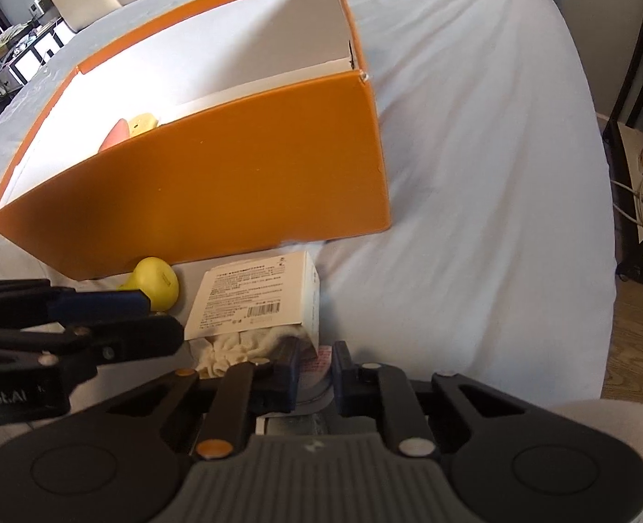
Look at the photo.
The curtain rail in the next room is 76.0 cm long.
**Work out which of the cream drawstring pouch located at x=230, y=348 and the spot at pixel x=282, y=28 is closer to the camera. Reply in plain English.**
The cream drawstring pouch located at x=230, y=348 sits closer.

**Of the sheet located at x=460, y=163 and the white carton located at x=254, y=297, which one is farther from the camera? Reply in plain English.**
The sheet, it's more distant.

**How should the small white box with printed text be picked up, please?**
Grip it gently by its sides so the cardboard isn't crushed.

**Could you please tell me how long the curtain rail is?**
76.0 cm

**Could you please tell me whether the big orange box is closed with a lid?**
No, it's open.

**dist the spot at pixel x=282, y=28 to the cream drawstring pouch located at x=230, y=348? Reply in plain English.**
Around 28 cm, point to point.

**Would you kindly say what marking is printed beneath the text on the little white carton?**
A barcode

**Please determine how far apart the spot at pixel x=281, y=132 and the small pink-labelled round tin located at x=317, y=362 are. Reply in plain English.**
About 10 cm, straight-line.

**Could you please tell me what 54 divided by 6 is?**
54 divided by 6 is 9.

